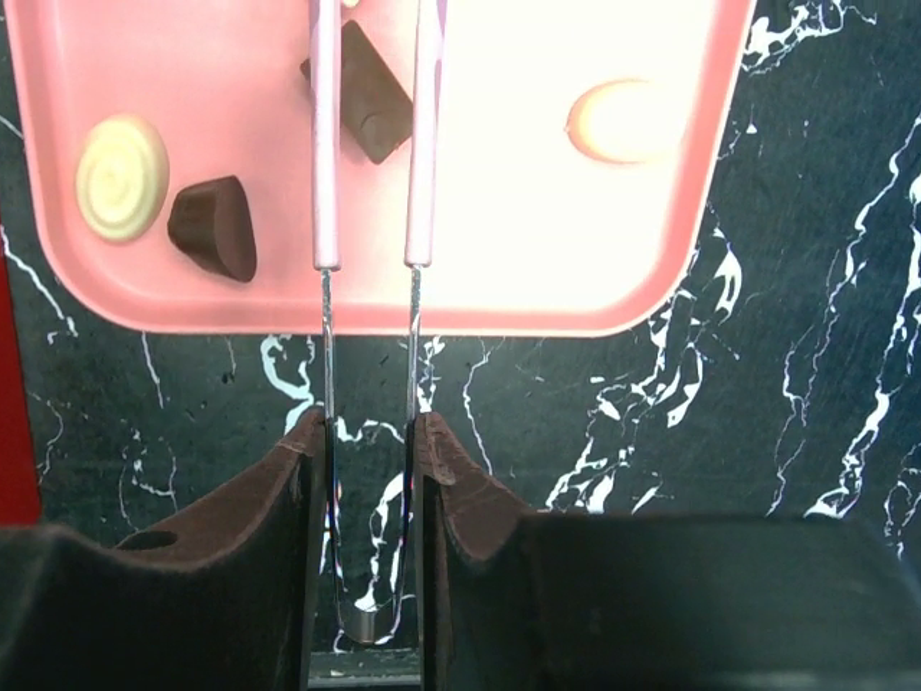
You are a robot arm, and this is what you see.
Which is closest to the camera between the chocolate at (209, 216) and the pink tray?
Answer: the chocolate
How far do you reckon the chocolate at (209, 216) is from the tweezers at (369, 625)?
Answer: 205 millimetres
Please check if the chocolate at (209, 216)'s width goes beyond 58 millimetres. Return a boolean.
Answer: false
